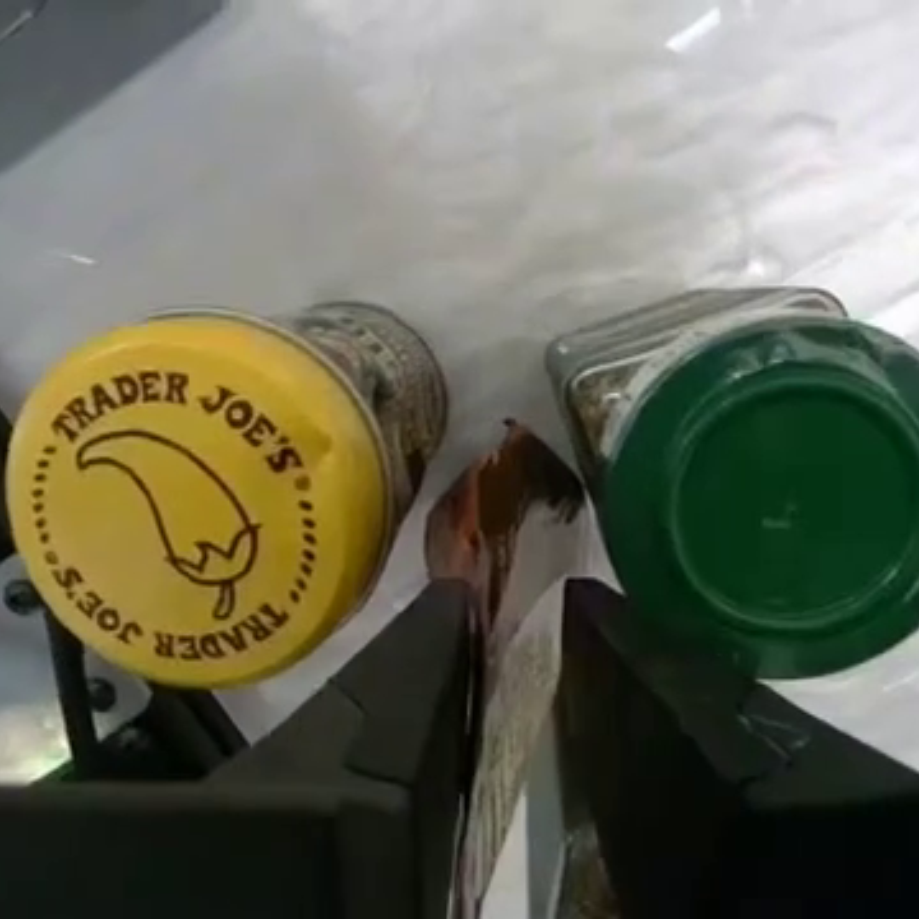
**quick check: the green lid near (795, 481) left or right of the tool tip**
right

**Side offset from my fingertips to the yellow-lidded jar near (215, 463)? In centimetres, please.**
3.7 left

